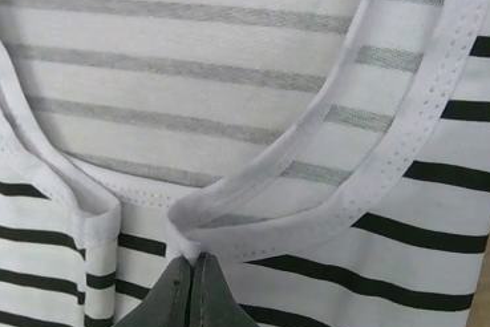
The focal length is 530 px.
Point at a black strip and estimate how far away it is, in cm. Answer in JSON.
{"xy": [433, 302], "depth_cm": 16.2}
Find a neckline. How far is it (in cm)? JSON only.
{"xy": [191, 206], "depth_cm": 18.2}
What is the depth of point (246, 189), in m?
0.177
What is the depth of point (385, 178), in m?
0.161
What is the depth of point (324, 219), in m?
0.170
